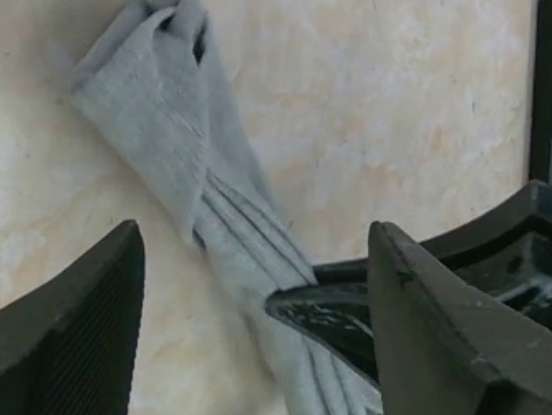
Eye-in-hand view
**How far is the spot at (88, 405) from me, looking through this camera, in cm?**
10.0 centimeters

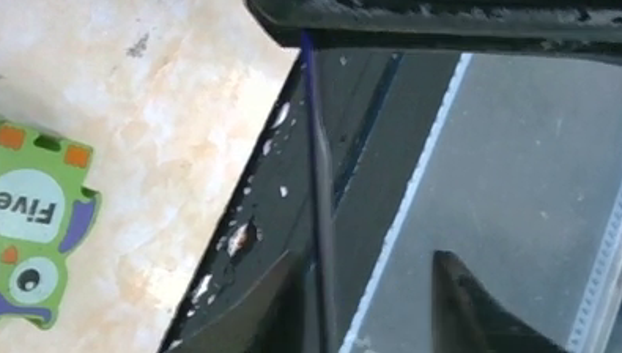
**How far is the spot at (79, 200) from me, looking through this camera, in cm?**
25.8 centimeters

